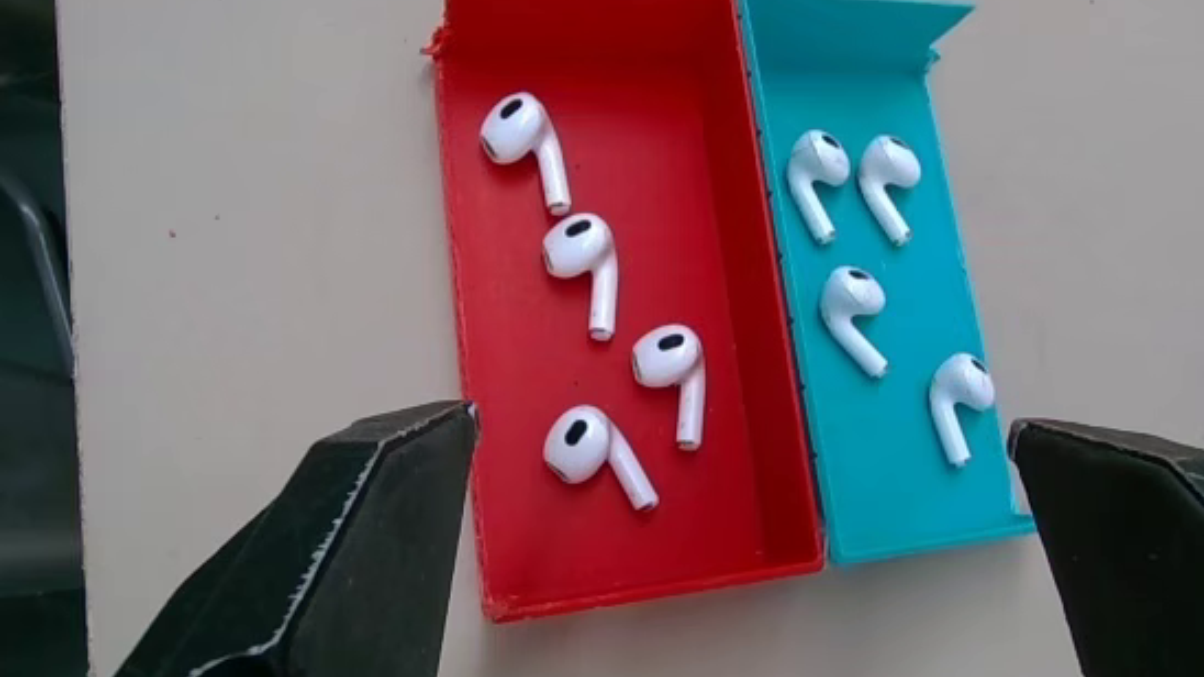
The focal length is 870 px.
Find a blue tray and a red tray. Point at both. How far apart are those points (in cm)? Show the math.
Blue tray: pixel (842, 62), depth ≈ 25.6 cm
Red tray: pixel (631, 62), depth ≈ 23.7 cm
Difference in the image plane ≈ 6.1 cm
Depth difference = 25.6 − 23.7 = 1.9 cm
Total distance = √(difference in the image plane² + depth difference²) = √(6.1² + 1.9²) = 6.4 cm
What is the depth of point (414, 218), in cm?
21.5
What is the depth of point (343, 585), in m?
0.065
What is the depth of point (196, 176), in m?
0.203
